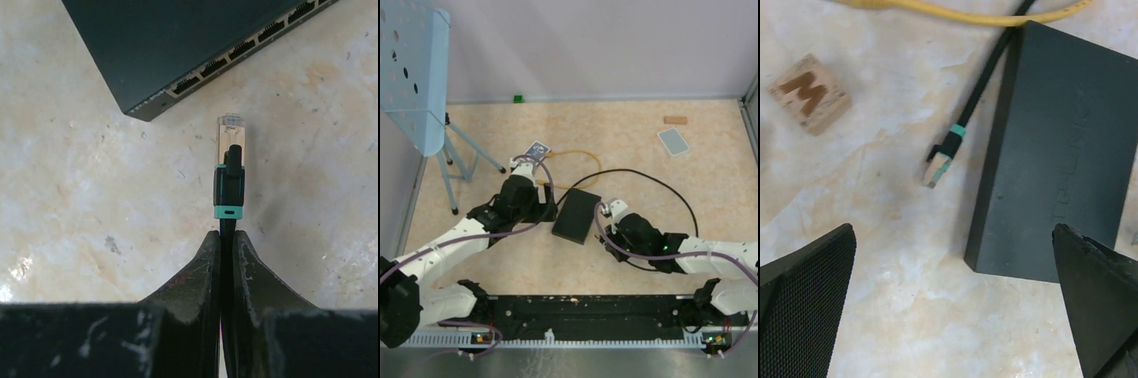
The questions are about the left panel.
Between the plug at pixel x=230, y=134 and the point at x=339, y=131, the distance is 51 millimeters.
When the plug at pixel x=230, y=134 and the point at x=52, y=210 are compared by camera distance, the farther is the point at x=52, y=210.
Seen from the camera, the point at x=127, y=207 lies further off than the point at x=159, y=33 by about 37 millimeters.
